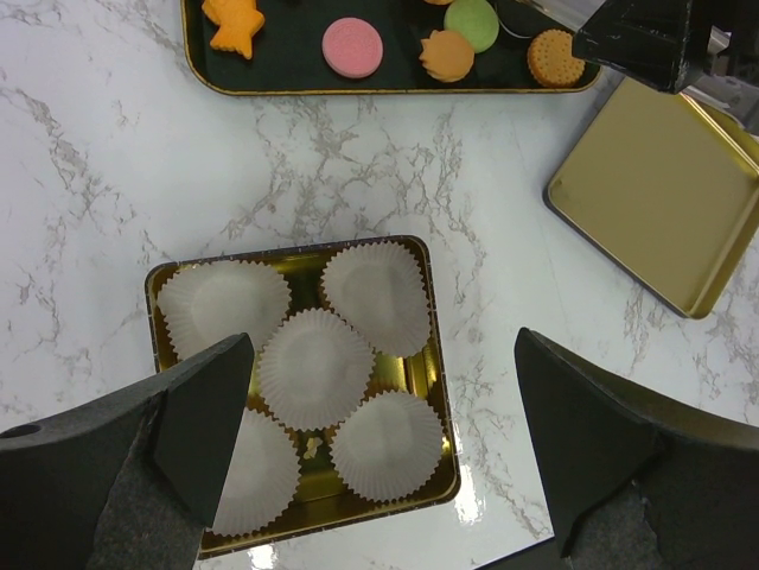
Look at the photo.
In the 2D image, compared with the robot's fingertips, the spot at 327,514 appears lower.
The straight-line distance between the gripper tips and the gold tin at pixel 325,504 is 202 mm.
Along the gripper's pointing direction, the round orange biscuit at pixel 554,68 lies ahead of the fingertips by 286 mm.
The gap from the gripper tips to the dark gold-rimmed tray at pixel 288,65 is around 267 mm.
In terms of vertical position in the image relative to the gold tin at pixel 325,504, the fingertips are further up.
